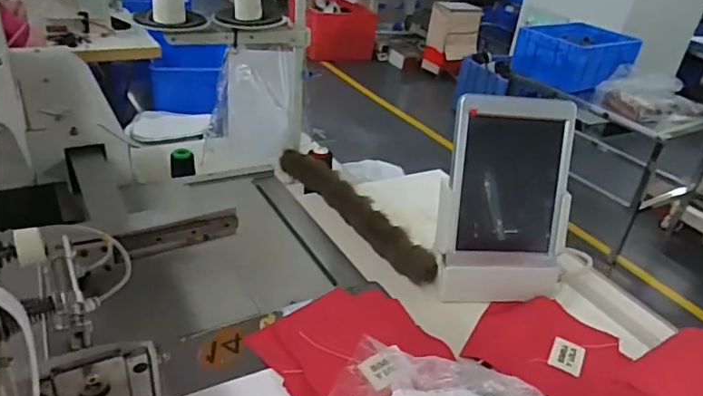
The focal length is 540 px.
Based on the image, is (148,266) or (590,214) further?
(590,214)

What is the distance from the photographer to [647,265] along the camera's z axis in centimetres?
252.1

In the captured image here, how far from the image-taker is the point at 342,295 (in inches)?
24.95

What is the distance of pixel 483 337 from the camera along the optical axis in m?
0.63

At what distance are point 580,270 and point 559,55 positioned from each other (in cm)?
178.6

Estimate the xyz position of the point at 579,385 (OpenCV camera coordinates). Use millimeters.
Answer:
(245, 202, 572)

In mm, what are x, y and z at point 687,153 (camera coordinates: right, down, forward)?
(1431, -189, 2297)

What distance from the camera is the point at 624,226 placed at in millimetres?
2210

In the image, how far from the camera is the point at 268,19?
0.99 m

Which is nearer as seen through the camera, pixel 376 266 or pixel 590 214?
pixel 376 266

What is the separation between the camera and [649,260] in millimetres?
2512

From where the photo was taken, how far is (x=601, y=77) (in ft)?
7.71

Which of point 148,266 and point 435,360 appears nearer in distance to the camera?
point 435,360

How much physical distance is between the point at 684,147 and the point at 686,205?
0.986 ft

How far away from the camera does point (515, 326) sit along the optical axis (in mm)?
644

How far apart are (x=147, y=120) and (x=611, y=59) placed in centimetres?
189.5

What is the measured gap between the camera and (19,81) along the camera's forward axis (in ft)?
2.67

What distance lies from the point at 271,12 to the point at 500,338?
69.1cm

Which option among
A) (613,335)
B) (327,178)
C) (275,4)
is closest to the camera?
(613,335)

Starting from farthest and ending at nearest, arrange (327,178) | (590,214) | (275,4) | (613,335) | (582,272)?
1. (590,214)
2. (275,4)
3. (327,178)
4. (582,272)
5. (613,335)

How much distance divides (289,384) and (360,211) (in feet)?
1.07

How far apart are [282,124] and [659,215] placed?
207.4 cm

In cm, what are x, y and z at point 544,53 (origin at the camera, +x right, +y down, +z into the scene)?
(82.7, -61.7, 233.0)
